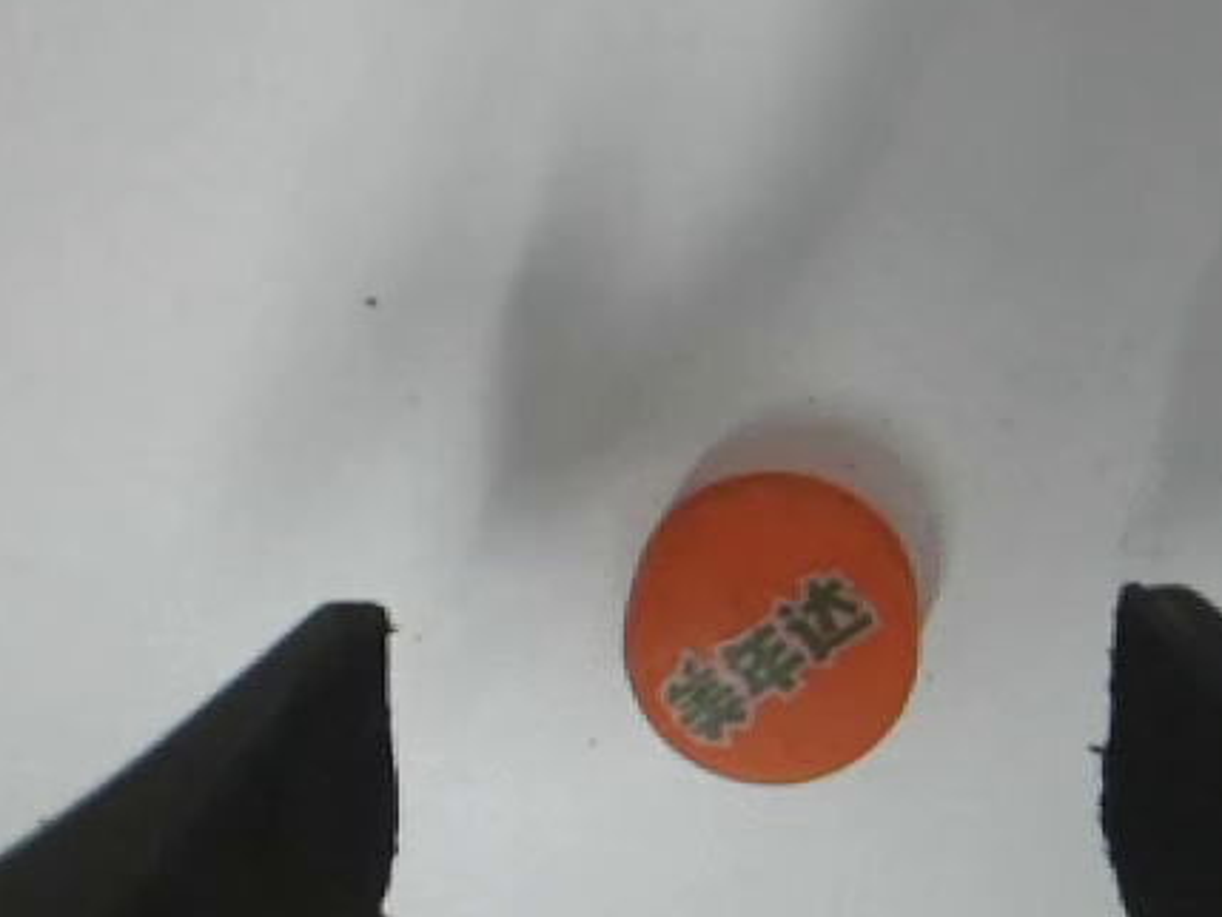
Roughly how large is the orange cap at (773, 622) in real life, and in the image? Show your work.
Real size ≈ 2.9 cm
Endpoints: (773, 474), (773, 781)
Size in pixels = 781 - 474 = 307 px
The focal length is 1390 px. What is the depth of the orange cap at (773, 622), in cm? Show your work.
Distance = focal length × real size / size in pixels = 1390 × 2.9 / 307 = 13.1 cm
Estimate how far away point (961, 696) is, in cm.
14.5
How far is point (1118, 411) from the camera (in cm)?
13.5
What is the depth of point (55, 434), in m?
0.14
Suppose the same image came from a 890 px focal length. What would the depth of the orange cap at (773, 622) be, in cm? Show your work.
Distance = focal length × real size / size in pixels = 890 × 2.9 / 307 = 8.4 cm
